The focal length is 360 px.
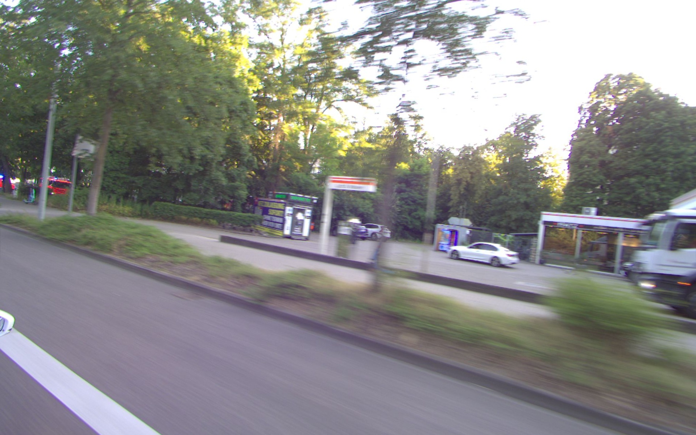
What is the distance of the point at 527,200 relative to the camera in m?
40.4

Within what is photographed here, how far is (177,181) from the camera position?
26.9 metres

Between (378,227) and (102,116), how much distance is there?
1061 centimetres

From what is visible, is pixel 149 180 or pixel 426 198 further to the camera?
pixel 426 198

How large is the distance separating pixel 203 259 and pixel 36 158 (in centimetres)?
3103

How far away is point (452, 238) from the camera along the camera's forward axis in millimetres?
30832

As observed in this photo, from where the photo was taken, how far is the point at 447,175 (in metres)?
53.2

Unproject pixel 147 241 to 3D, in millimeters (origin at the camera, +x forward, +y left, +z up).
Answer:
(9539, 5384, -380)

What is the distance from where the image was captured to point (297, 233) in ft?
90.4

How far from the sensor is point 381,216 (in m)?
5.92

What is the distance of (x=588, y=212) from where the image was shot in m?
32.2

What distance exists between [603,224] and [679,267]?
18.9 metres

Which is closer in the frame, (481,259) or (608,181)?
(481,259)

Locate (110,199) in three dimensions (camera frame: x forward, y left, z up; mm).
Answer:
(25722, 17233, 1941)

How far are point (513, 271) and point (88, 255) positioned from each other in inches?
840

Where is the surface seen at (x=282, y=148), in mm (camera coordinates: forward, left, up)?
(39381, 7414, 8386)

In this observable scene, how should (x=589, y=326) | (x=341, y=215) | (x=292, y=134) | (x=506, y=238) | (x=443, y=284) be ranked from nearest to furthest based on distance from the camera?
(x=589, y=326) < (x=292, y=134) < (x=443, y=284) < (x=341, y=215) < (x=506, y=238)

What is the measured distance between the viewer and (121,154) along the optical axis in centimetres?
2559

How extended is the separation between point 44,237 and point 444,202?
48.9 meters

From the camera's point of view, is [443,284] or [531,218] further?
[531,218]

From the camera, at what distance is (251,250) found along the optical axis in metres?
13.1

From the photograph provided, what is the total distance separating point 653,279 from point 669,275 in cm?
50

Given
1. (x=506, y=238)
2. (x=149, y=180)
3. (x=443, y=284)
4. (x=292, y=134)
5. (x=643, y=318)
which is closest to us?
(x=643, y=318)
